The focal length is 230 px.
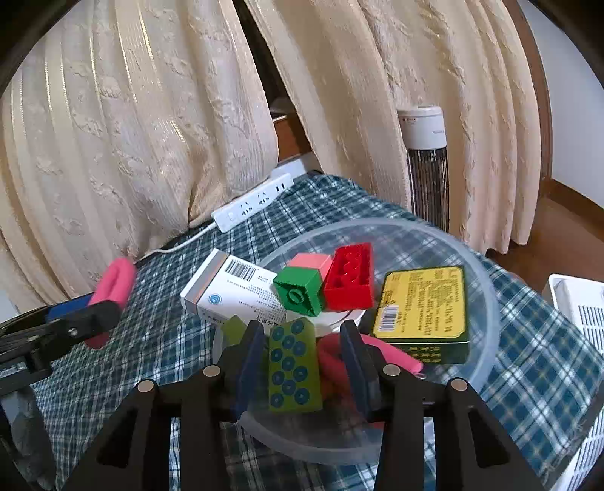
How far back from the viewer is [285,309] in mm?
189

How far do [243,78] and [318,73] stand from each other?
189mm

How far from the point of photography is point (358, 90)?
36.1 cm

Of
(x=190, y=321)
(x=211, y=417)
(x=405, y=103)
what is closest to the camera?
(x=211, y=417)

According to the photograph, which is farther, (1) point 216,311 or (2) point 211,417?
(1) point 216,311

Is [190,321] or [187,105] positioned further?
[187,105]

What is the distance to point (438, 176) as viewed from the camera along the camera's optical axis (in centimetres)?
50.1

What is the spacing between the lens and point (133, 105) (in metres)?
0.28

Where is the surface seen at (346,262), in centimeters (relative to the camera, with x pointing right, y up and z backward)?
(3.4, 0.2, -18.0)

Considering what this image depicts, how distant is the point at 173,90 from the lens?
339mm

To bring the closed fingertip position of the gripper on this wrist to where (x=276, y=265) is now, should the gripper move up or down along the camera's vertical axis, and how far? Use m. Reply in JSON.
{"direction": "up", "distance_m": 0.037}

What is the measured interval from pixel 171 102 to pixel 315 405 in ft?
1.88

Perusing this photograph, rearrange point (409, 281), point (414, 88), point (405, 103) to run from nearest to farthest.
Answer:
point (409, 281) → point (405, 103) → point (414, 88)

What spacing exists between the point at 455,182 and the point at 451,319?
0.74 m

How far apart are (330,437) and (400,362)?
0.237ft

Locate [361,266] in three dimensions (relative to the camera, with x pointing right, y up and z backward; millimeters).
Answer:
(44, 0, -171)

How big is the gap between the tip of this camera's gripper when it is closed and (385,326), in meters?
0.05

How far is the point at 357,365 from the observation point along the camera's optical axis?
0.08m

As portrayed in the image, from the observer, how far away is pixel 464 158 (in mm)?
550

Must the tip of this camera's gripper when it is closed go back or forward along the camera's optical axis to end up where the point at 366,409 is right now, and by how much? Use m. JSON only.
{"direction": "back", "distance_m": 0.066}

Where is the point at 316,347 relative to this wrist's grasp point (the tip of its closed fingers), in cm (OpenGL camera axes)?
(0.7, -1.5, -1.1)

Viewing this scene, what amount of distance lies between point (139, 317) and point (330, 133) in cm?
56.0

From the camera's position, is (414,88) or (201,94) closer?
(201,94)

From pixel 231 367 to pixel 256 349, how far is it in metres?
0.02

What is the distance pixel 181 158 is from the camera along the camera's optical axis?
406mm

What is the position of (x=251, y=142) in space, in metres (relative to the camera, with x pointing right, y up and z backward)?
(-0.094, 0.224, -0.375)

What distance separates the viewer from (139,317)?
12.49 inches
